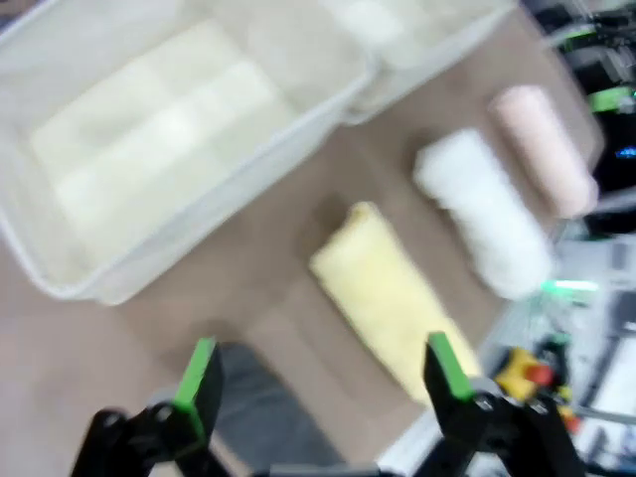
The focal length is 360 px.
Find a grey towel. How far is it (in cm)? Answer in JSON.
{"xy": [268, 407], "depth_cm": 26.5}
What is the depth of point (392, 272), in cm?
31.2
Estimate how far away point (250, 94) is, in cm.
36.2
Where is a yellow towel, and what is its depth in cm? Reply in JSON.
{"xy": [388, 298], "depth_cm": 31.2}
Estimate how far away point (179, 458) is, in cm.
8.7
